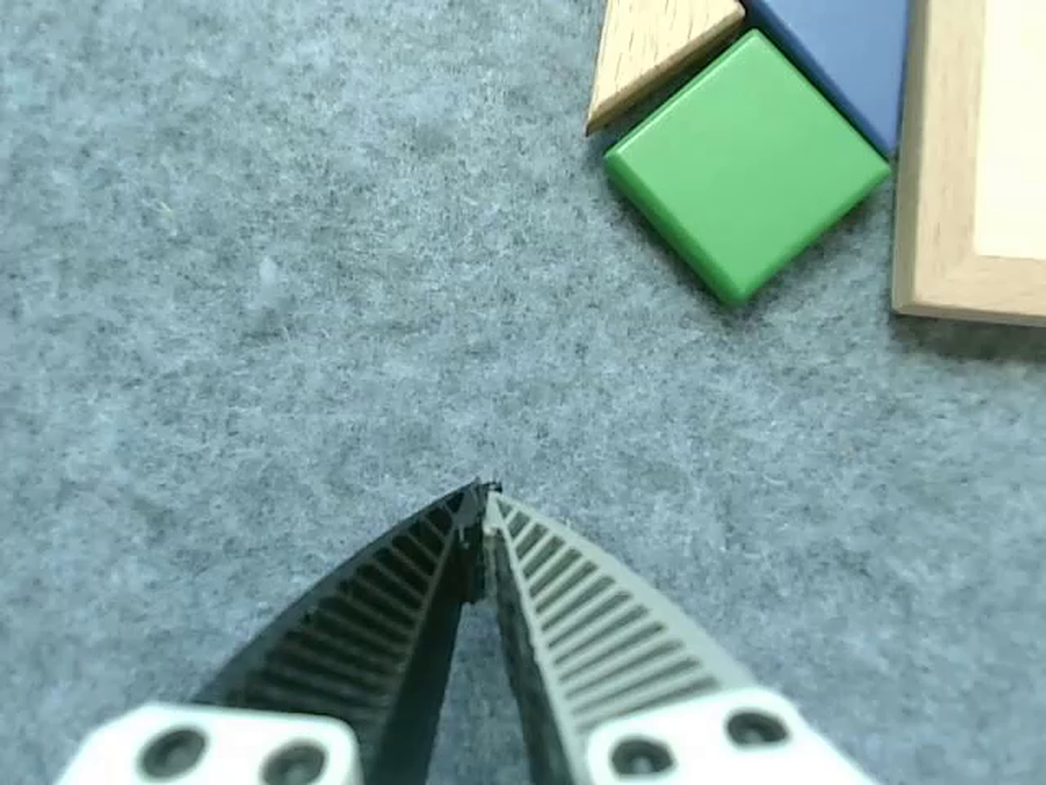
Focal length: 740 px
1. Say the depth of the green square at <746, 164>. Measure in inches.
5.0 in.
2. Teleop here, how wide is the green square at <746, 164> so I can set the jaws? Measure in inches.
1.4 in.
